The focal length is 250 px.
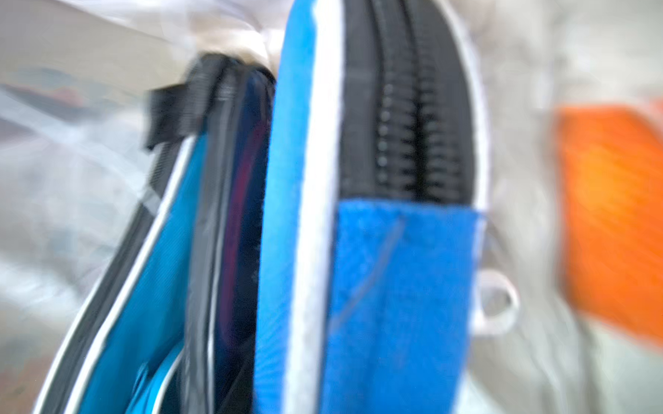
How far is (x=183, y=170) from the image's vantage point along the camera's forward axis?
0.306 ft

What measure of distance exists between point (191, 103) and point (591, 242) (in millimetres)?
216

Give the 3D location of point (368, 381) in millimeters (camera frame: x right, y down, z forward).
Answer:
(7, 31, 48)

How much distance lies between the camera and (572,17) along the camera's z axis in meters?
0.18

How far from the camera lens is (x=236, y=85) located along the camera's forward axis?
0.09 meters

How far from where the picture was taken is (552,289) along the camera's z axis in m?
0.15

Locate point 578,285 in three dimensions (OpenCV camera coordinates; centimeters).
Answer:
(14.2, 4.2, 14.8)

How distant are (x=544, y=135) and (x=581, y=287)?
0.299 feet

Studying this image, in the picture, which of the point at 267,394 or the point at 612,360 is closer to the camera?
the point at 267,394

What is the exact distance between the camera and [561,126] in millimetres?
169

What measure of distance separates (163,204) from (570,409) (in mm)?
227

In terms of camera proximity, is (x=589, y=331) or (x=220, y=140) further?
(x=589, y=331)

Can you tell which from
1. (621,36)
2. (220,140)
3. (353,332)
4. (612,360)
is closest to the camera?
(353,332)

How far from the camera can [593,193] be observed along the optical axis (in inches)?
6.01

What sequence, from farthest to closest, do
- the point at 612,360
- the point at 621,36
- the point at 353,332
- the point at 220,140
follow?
the point at 621,36 > the point at 612,360 > the point at 220,140 > the point at 353,332

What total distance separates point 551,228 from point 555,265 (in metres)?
0.02

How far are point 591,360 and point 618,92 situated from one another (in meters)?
0.14

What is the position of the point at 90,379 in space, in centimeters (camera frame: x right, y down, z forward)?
(-8.9, 5.9, 8.8)

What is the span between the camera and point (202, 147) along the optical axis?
0.09 m

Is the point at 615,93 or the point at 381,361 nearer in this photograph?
the point at 381,361

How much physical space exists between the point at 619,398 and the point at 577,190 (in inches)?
4.07

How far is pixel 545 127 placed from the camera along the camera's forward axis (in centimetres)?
17.4

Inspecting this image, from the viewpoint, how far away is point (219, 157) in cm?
8.3
